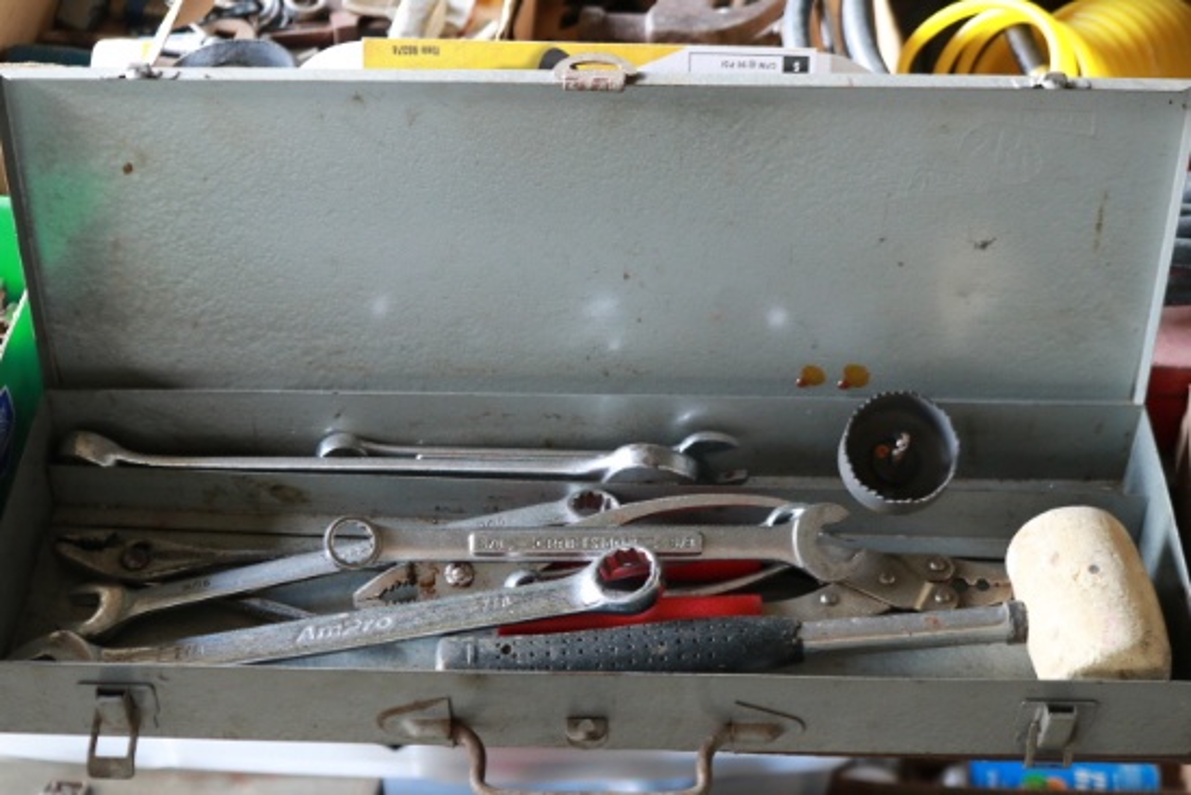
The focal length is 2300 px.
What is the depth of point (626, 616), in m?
1.019
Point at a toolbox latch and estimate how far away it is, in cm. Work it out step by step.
Location: (122, 724)
Opposite edges: (102, 776), (131, 687)
Span in pixels = sqrt((131 - 102)^2 + (776 - 687)^2) = 94 px
True span ≈ 3.9 cm
Distance from the camera = focal length * true span / span in pixels = 2300 * 3.9 / 94 = 95.4 cm
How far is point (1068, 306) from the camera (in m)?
1.082
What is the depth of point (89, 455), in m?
1.082
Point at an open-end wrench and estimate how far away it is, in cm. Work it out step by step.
Location: (572, 471)
Opposite edges: (59, 451), (741, 477)
Span in pixels = sqrt((741 - 59)^2 + (477 - 451)^2) = 682 px
True span ≈ 32.1 cm
Distance from the camera = focal length * true span / span in pixels = 2300 * 32.1 / 682 = 108.3 cm
